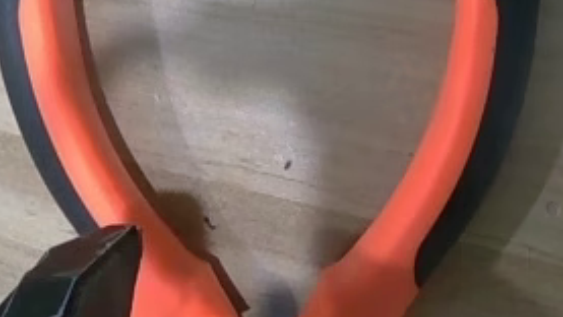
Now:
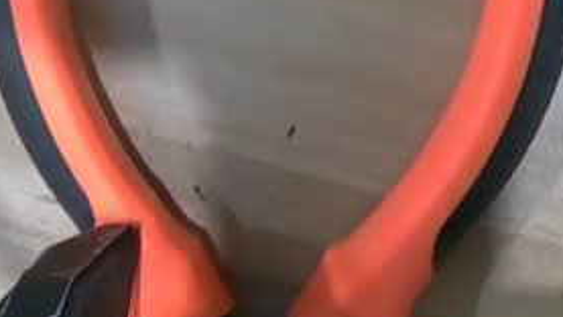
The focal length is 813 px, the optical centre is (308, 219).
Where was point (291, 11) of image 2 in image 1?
[282, 56]
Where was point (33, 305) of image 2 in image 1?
on the gripper
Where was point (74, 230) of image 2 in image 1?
hidden
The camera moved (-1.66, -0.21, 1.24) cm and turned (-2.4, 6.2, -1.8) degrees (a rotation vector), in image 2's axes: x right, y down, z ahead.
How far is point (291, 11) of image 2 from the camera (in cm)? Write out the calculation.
Same point in image 1: (282, 56)
Lens distortion: small
Corrected for the turn = (282, 56) rotated by (2.4, -6.2, 1.8) degrees = (198, 16)
Disparity in x = 198 - 291 = -93 px
Pixels from centre = 198 - 308 = -110 px
Depth = (focal length * move right - pixels from centre * move ahead) / disparity = (813 * (-1.66) - (-110) * 1.24) / (-93) = (-1349.58 - (-136.4)) / (-93) = -1213.18 / (-93) = 13.0 cm
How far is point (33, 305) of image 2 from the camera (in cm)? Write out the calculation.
Same point in image 1: it moves with the camera, so can't triangulate
Estimated depth ≈ 9.5 cm
